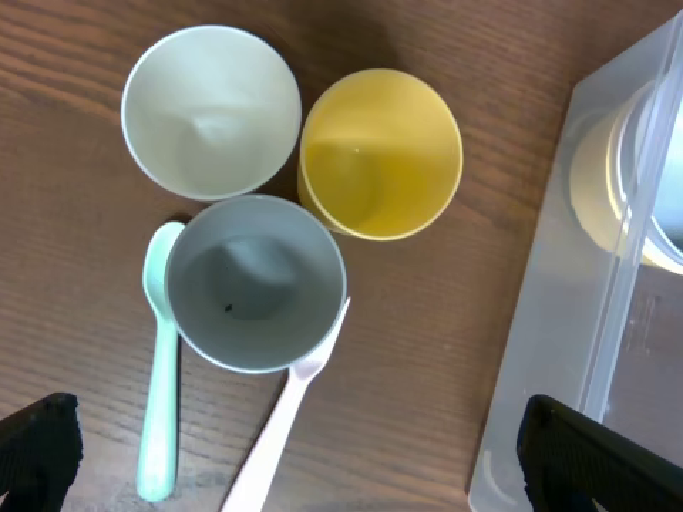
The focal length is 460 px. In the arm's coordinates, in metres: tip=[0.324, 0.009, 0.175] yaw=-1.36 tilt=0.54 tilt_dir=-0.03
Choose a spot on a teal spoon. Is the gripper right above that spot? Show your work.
Teal spoon: pixel (155, 471)
Spot straight below the gripper: (254, 343)
Error right in the picture ≈ -0.053 m
Error up in the picture ≈ -0.080 m
Picture right, in the arm's axes = (cos(yaw), sin(yaw)) = (cos(-1.36), sin(-1.36)) = (0.209, -0.978)
Picture up, in the arm's axes = (-sin(yaw), cos(yaw)) = (0.978, 0.209)
Move = error right × picture right + error up × picture up = -0.053 × (0.209, -0.978) + (-0.080) × (0.978, 0.209) = (-0.089, 0.035) m
Goal = tip + move = (0.324, 0.009) + (-0.089, 0.035) = (0.235, 0.044) m
Distance to move = √((-0.089)² + 0.035²) = 0.096 m
Lined up (within 0.02 m)? 0.096 ≥ 0.02, so no
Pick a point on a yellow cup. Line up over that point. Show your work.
Yellow cup: pixel (380, 147)
Spot straight below the gripper: (254, 343)
Error right in the picture ≈ 0.077 m
Error up in the picture ≈ 0.111 m
Picture right, in the arm's axes = (cos(yaw), sin(yaw)) = (cos(-1.36), sin(-1.36)) = (0.209, -0.978)
Picture up, in the arm's axes = (-sin(yaw), cos(yaw)) = (0.978, 0.209)
Move = error right × picture right + error up × picture up = 0.077 × (0.209, -0.978) + 0.111 × (0.978, 0.209) = (0.125, -0.052) m
Goal = tip + move = (0.324, 0.009) + (0.125, -0.052) = (0.449, -0.043) m
Distance to move = √(0.125² + (-0.052)²) = 0.135 m
Already lined up (within 0.02 m)? 0.135 ≥ 0.02, so no
